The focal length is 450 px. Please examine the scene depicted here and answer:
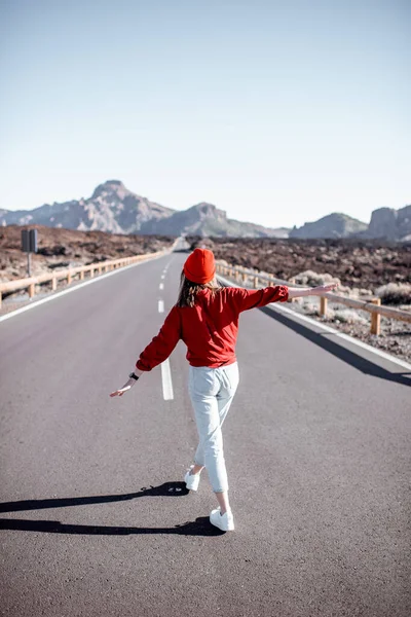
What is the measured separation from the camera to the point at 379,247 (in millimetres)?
74625

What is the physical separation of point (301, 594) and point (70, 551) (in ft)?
4.86

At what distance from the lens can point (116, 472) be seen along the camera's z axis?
3.99 metres

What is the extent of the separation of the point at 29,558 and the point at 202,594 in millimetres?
1162

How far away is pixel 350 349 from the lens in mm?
8766

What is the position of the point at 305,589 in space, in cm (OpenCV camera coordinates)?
(57, 161, 260)

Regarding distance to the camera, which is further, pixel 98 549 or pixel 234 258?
pixel 234 258

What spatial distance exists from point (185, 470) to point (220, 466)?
40.1 inches

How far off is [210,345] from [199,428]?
604 millimetres

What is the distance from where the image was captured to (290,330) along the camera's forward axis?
10883 millimetres

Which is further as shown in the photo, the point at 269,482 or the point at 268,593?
the point at 269,482

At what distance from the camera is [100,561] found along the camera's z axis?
2855mm

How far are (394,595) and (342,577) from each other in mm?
285

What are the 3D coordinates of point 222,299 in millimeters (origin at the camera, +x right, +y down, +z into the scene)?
(117, -60, 3139)

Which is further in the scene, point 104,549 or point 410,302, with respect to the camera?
point 410,302

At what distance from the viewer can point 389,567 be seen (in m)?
2.79

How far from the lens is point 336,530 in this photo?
316cm

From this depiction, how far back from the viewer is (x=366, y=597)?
100 inches

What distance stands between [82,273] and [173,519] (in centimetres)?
2179

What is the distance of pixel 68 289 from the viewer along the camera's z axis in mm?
18672

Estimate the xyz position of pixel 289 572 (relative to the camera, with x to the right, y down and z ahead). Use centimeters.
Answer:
(51, 159, 274)

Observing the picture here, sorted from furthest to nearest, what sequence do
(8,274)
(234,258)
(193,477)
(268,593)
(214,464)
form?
1. (234,258)
2. (8,274)
3. (193,477)
4. (214,464)
5. (268,593)

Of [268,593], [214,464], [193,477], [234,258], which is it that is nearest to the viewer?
[268,593]
